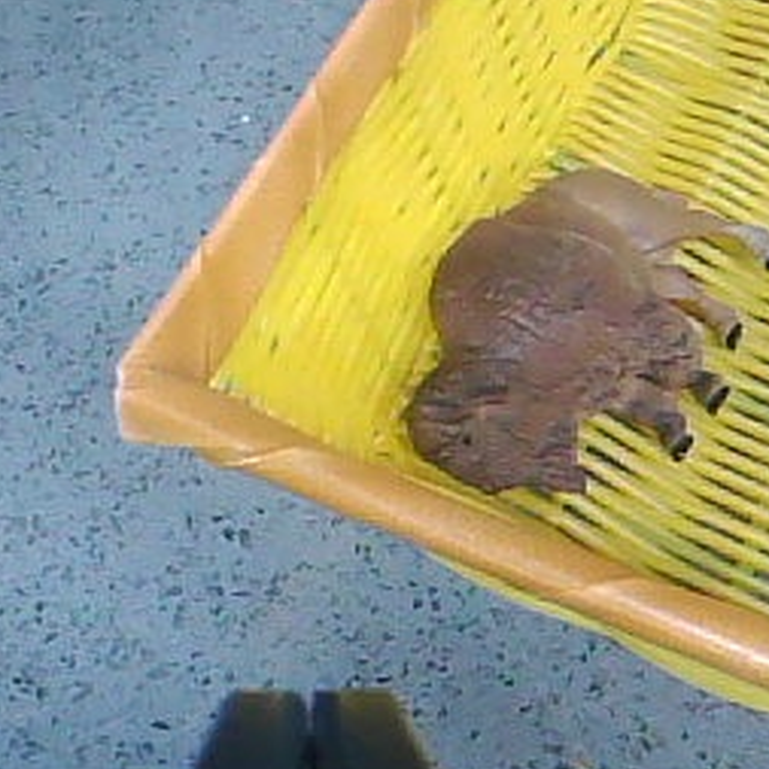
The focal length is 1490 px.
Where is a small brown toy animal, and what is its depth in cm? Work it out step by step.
Location: (563, 308)
Opposite edges: (432, 282), (722, 400)
Apparent size = √((722 − 432)² + (400 − 282)²) = 313 px
Physical size ≈ 6.1 cm
Depth = focal length × physical size / apparent size = 1490 × 6.1 / 313 = 29.0 cm
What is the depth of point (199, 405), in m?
0.227
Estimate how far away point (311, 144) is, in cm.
26.6
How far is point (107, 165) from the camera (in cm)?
36.5
